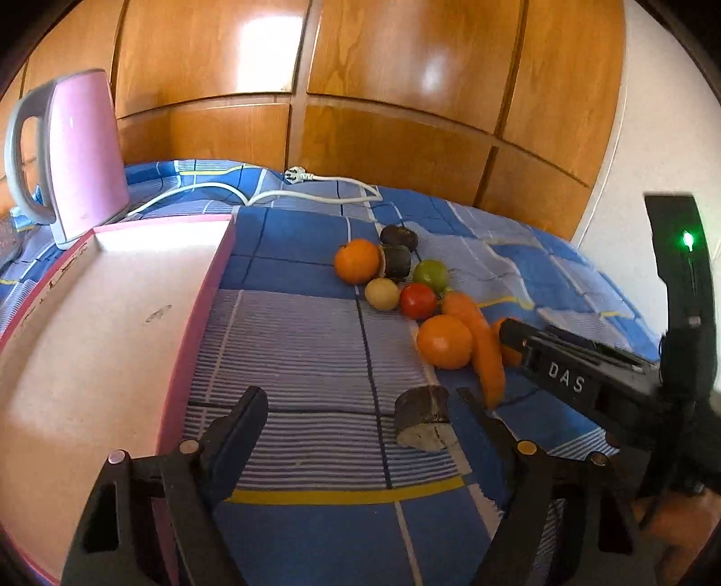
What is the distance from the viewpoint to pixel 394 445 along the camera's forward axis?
0.423ft

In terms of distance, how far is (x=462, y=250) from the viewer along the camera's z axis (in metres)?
0.332

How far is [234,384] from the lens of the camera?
0.460 feet

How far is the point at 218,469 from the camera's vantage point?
6.1 centimetres

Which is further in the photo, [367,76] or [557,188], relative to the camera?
[557,188]

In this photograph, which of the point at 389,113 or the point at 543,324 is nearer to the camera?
the point at 543,324

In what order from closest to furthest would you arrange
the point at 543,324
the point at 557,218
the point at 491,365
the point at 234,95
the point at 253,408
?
1. the point at 253,408
2. the point at 491,365
3. the point at 543,324
4. the point at 234,95
5. the point at 557,218

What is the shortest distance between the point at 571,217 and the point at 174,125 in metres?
0.934

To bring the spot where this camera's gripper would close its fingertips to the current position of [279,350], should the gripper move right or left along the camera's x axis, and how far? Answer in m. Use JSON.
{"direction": "left", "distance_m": 0.048}

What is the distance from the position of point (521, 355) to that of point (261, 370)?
0.572ft

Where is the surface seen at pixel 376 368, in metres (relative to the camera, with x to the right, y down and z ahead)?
(0.011, 0.034, 0.169)

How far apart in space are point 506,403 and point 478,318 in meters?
0.065

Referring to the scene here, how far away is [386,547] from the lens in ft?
0.289

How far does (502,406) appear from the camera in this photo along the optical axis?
158mm

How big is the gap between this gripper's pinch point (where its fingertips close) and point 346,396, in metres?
0.023

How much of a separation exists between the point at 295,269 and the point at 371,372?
11.9 cm

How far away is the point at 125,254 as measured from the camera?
205 mm

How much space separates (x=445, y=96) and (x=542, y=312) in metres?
0.400

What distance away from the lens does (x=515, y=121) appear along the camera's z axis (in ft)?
1.271

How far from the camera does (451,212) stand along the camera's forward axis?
16.88 inches

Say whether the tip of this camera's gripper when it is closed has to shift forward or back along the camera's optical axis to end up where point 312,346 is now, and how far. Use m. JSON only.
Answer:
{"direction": "forward", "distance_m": 0.043}

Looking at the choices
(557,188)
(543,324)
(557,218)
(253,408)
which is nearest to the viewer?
(253,408)

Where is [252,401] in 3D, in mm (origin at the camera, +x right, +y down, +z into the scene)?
(-38, 32, 90)

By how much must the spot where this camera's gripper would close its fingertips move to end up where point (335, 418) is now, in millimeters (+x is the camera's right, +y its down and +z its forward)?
(-11, 20, 7)

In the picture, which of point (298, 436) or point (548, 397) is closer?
point (298, 436)

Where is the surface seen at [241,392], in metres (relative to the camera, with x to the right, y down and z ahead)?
(-0.063, 0.043, 0.137)
